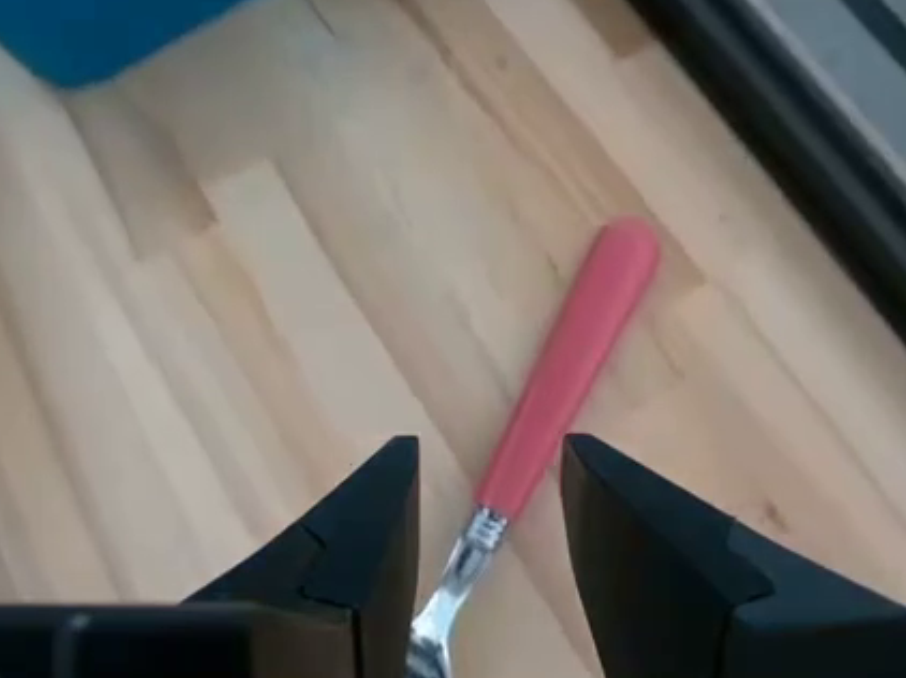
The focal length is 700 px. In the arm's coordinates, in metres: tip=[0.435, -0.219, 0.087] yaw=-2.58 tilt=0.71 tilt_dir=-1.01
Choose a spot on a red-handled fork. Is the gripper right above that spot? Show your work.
Red-handled fork: pixel (557, 389)
Where the gripper would land: (475, 509)
Error right in the image ≈ 0.023 m
Error up in the image ≈ 0.033 m
Image right, in the arm's axes = (cos(yaw), sin(yaw)) = (cos(-2.58), sin(-2.58)) = (-0.846, -0.533)
Image up, in the arm's axes = (-sin(yaw), cos(yaw)) = (0.533, -0.846)
Move = error right × image right + error up × image up = 0.023 × (-0.846, -0.533) + 0.033 × (0.533, -0.846) = (-0.002, -0.040) m
New position = tip + move = (0.435, -0.219) + (-0.002, -0.040) = (0.433, -0.259) m
Distance to move = √((-0.002)² + (-0.040)²) = 0.040 m
Lined up (within 0.02 m)? 0.040 ≥ 0.02, so no
